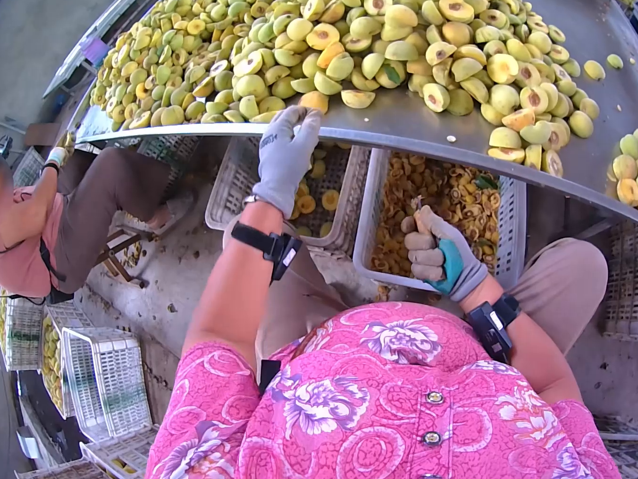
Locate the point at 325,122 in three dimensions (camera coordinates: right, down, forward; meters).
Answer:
(0.009, -0.239, 0.560)

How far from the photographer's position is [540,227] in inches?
29.24

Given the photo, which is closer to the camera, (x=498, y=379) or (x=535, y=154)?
(x=498, y=379)

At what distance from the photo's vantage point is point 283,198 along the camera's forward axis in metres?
0.382

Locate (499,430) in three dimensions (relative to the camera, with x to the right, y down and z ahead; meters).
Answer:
(0.135, 0.149, 0.156)

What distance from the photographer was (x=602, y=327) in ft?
1.998

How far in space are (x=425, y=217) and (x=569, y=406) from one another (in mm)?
322

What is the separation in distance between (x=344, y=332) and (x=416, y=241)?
0.166 meters

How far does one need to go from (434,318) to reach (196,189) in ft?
3.671

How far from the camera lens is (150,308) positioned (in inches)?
43.33

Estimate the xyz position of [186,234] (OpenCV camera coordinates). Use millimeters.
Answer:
(-558, -29, 1125)

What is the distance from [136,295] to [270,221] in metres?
1.112

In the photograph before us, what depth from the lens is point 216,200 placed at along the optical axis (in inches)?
29.67

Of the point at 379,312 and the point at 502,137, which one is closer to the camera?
the point at 379,312

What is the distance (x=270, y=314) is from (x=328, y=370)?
25.9 cm

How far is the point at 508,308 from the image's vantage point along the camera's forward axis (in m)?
0.314

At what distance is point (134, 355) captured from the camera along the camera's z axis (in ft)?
3.448

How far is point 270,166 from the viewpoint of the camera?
0.380 meters

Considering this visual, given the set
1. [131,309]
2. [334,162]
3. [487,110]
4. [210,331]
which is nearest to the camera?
[210,331]

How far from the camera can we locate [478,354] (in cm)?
28.2

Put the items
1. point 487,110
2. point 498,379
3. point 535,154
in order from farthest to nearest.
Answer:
point 487,110
point 535,154
point 498,379

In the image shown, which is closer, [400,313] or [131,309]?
[400,313]

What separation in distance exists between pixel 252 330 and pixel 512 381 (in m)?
0.311
